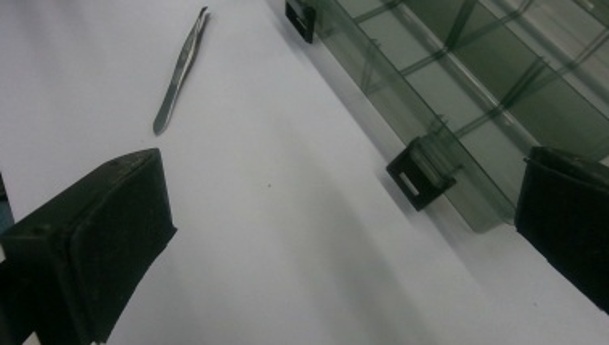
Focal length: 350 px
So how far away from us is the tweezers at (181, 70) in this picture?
About 0.207m.
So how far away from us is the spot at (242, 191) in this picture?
About 0.179m.
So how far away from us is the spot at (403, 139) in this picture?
About 0.180m.
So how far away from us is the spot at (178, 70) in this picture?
About 0.207m.
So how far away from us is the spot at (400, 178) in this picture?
About 0.168m.
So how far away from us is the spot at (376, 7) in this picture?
About 0.223m.
